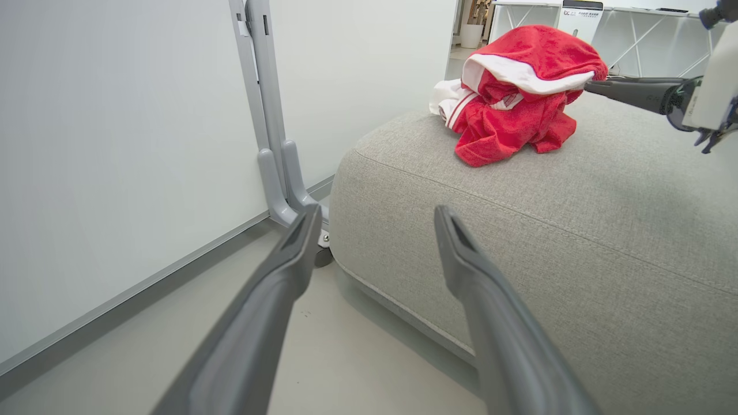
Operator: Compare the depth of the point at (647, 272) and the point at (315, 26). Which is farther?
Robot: the point at (315, 26)
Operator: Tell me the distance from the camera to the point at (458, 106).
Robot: 15.5 inches
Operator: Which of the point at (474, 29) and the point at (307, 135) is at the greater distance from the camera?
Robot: the point at (474, 29)
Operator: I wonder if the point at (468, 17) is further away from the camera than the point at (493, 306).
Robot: yes
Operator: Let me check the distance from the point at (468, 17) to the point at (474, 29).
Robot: 9.0 inches
